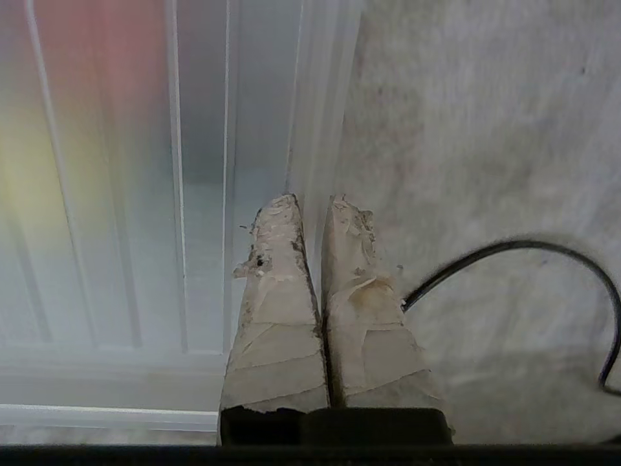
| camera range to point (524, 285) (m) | 0.349 |
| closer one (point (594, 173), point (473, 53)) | point (473, 53) |
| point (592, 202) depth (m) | 0.319 |
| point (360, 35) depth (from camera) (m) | 0.215 |
